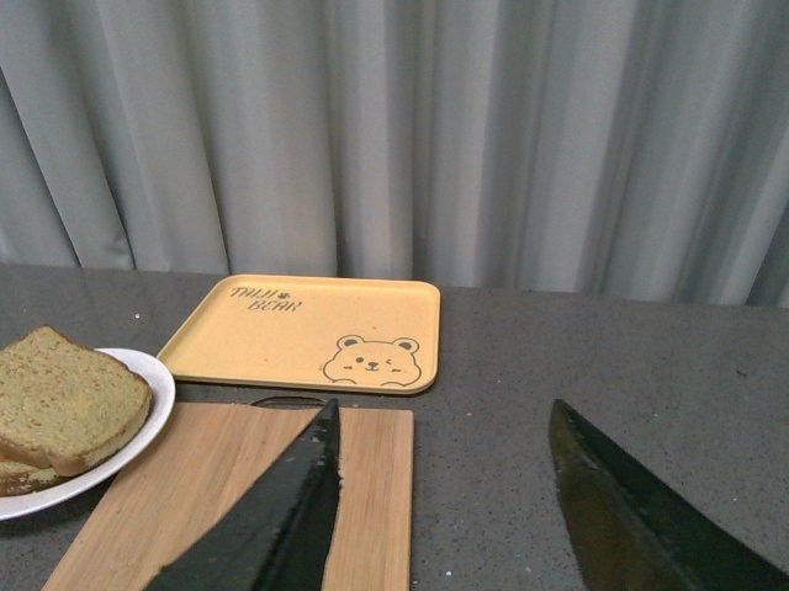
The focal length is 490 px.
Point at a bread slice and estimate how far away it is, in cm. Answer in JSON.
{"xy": [75, 405], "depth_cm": 40.6}
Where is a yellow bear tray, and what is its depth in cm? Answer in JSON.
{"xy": [316, 333], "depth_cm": 60.6}
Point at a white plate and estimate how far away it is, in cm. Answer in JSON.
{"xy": [143, 363], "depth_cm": 49.7}
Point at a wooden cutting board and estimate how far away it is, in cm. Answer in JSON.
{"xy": [212, 450], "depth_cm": 42.2}
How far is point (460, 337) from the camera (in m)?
0.597
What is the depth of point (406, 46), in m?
0.569
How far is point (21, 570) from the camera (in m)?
0.346
